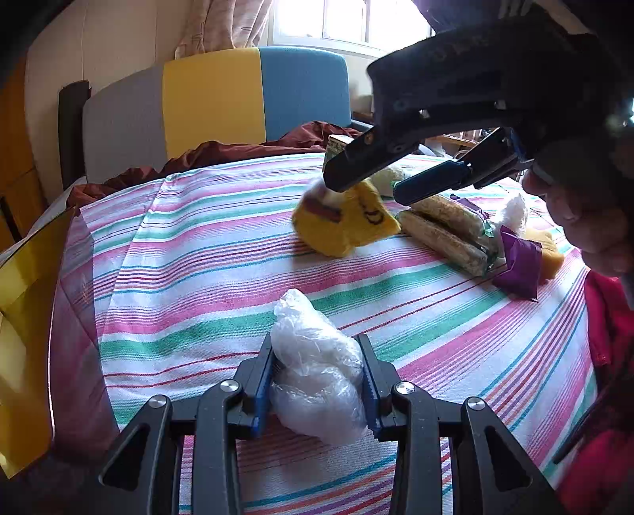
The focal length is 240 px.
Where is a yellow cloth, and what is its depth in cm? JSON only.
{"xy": [331, 222], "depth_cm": 16.8}
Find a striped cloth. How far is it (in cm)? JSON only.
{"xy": [199, 252], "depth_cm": 18.3}
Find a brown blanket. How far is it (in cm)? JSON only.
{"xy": [309, 136], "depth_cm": 52.9}
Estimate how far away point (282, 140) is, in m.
0.532
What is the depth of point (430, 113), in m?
0.064
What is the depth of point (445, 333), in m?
0.136
